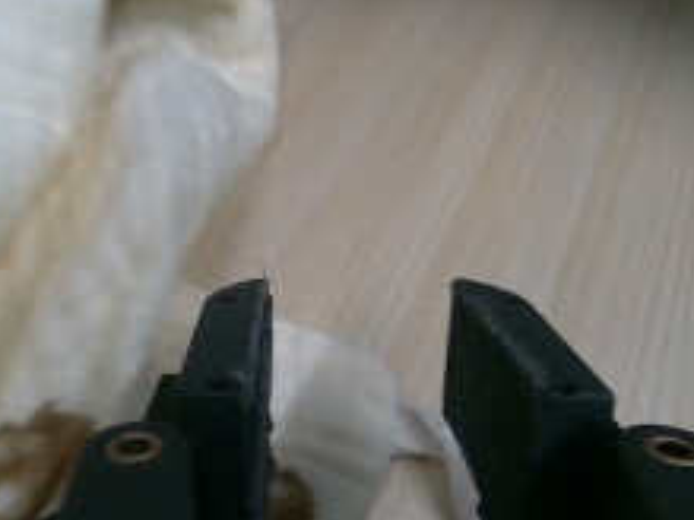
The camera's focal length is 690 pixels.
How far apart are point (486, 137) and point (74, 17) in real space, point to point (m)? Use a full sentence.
Measured in 3D, the distance from point (486, 137) to point (74, 17) is 0.107 meters.
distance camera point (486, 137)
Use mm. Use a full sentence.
Point (486, 137) sits 189 millimeters from the camera.
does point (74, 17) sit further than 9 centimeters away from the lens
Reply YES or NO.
YES
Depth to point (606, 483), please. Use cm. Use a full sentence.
The z-distance from the camera to point (606, 483) is 7.0 centimeters.
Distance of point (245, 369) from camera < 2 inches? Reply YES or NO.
NO
